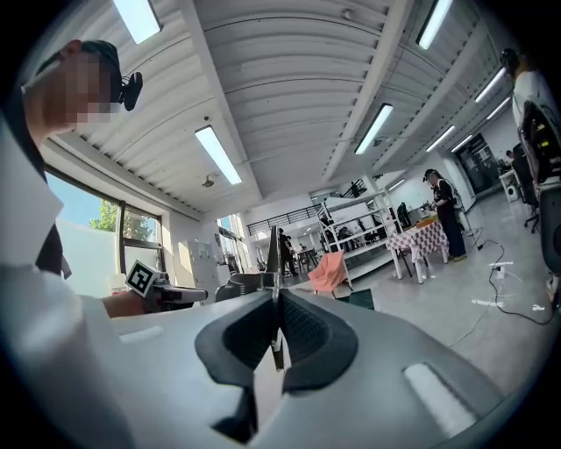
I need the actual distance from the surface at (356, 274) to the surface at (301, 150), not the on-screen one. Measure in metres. 2.884 m.
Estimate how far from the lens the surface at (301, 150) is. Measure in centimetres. 234.7 cm.
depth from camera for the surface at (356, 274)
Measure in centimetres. 266.4 cm.
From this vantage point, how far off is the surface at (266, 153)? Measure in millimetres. 2199 mm.
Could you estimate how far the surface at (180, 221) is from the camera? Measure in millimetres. 2583 mm.
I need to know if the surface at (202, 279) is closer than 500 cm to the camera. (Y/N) Y.
